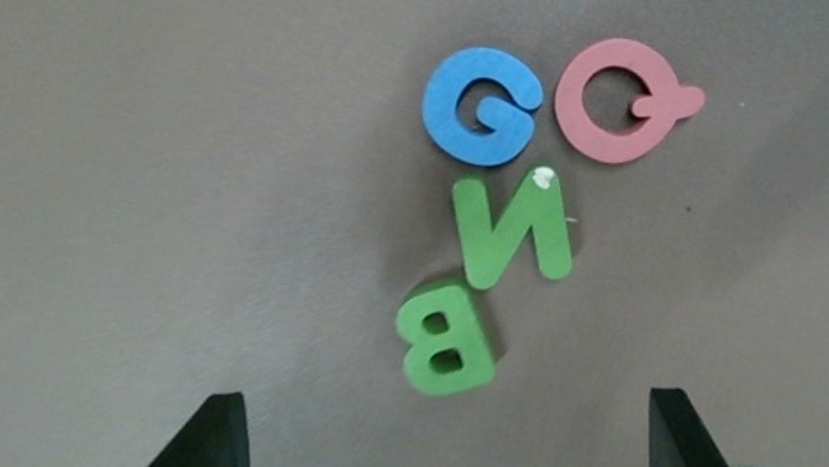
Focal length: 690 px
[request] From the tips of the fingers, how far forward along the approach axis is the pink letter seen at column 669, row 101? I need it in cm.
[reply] 2.4
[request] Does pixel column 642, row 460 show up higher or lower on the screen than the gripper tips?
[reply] lower
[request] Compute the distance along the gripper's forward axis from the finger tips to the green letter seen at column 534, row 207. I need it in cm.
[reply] 2.8
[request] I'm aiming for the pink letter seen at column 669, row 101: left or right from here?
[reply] right
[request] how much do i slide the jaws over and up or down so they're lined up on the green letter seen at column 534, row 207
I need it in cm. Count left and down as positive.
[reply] (-2.2, -4.2)
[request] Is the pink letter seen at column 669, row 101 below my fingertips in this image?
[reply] no
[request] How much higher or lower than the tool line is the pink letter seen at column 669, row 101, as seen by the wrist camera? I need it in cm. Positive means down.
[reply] -7.1
